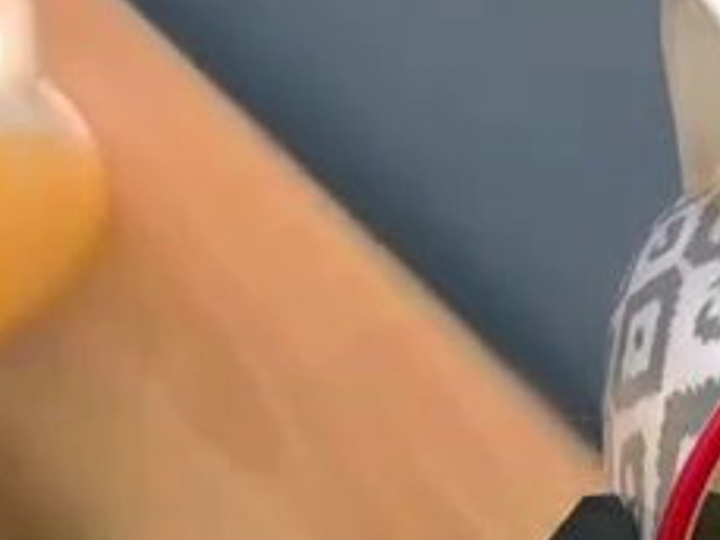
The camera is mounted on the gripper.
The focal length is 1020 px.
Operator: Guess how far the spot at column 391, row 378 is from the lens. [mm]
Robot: 278 mm
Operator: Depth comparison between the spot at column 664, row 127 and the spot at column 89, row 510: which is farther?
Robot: the spot at column 89, row 510
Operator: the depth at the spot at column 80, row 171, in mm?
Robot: 275 mm
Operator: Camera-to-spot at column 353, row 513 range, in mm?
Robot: 288 mm
